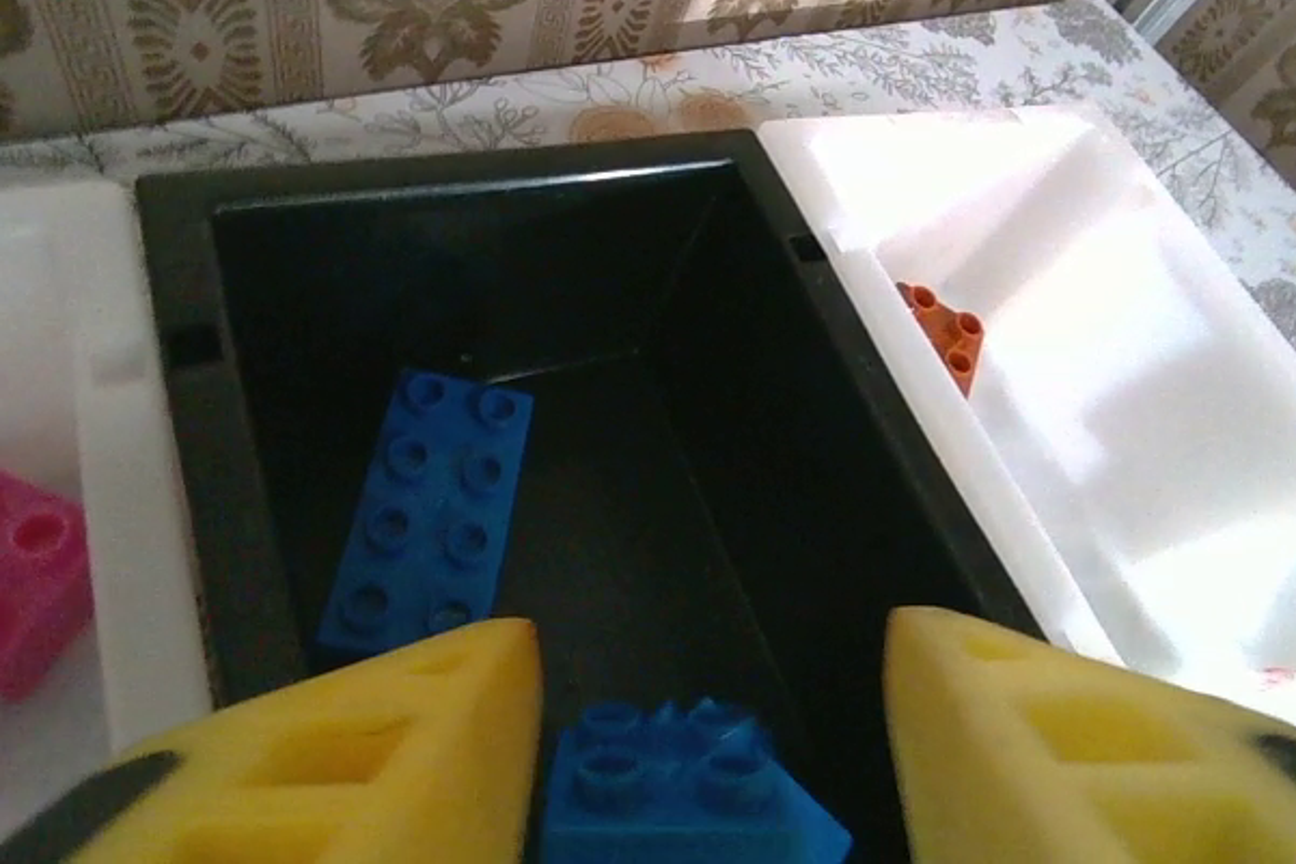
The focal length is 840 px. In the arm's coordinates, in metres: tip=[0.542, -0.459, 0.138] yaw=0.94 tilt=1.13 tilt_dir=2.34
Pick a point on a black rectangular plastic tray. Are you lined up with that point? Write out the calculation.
Black rectangular plastic tray: at (712, 324)
Where the gripper would land if lowered vertically: (549, 801)
Error right in the picture ≈ 0.020 m
Error up in the picture ≈ 0.094 m
Picture right, in the arm's axes = (cos(yaw), sin(yaw)) = (cos(0.94), sin(0.94)) = (0.590, 0.808)
Picture up, in the arm's axes = (-sin(yaw), cos(yaw)) = (-0.808, 0.590)
Move = error right · picture right + error up · picture up = 0.020 · (0.590, 0.808) + 0.094 · (-0.808, 0.590) = (-0.064, 0.072) m
Target = tip + move = (0.542, -0.459) + (-0.064, 0.072) = (0.478, -0.387) m
Distance to move = √((-0.064)² + 0.072²) = 0.096 m
Lined up (within 0.02 m)? 0.096 ≥ 0.02, so no
